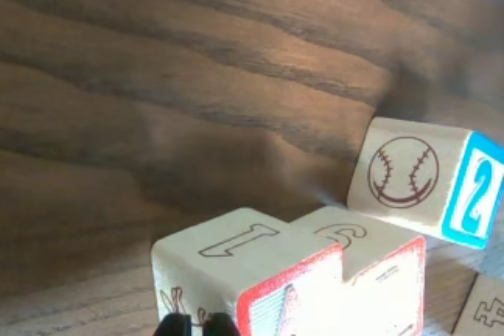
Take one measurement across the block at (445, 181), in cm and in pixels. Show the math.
Actual size: about 4.1 cm
Edges: (359, 157), (500, 197)
Size in pixels = sqrt((500 - 359)^2 + (197 - 157)^2) = 147 px
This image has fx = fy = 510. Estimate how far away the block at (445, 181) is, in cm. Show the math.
Distance from the camera = focal length * actual size / size in pixels = 510 * 4.1 / 147 = 14.2 cm
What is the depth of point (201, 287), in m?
0.098
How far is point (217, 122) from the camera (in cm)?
11.9
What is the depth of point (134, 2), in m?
0.101
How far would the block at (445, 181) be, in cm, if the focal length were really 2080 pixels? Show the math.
Distance from the camera = focal length * actual size / size in pixels = 2080 * 4.1 / 147 = 58.0 cm
